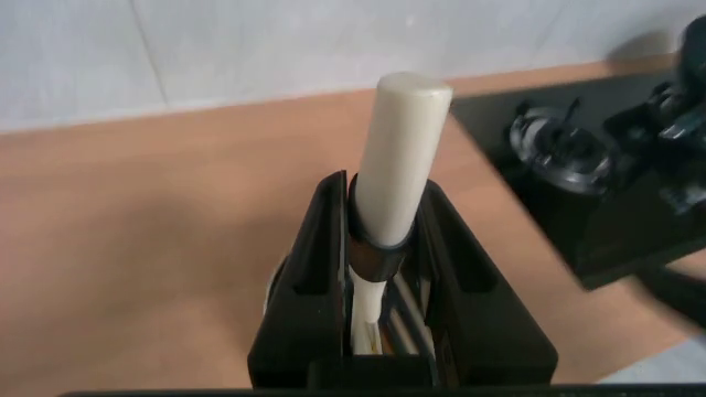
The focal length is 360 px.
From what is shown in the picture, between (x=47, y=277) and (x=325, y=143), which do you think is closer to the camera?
(x=47, y=277)

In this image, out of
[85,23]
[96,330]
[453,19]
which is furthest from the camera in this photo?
[453,19]

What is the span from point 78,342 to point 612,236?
27.00 inches

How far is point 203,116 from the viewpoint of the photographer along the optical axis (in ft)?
1.994

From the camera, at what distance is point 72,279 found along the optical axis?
16.05 inches

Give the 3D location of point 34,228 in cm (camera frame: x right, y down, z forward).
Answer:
(-39.3, 3.3, 43.6)

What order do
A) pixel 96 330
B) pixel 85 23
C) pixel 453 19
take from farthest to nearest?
pixel 453 19 > pixel 85 23 > pixel 96 330

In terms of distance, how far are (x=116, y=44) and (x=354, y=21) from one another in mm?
364

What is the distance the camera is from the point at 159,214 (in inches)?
18.84

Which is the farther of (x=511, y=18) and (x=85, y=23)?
(x=511, y=18)

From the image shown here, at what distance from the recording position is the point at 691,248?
1.701 feet

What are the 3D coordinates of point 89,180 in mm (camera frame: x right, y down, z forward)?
(-364, -31, 490)

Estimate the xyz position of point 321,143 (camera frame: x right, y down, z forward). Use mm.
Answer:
(-52, -100, 609)

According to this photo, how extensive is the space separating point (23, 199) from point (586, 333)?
0.719 meters

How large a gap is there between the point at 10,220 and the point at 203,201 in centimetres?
22.6

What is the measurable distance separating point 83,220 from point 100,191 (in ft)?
0.157

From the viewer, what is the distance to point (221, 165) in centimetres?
54.9

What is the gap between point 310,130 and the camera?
622mm

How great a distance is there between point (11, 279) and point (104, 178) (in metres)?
0.162

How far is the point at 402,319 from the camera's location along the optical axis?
226 mm

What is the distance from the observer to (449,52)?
639 millimetres

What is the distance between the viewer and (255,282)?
44.5cm

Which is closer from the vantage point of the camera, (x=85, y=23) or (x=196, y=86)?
(x=85, y=23)
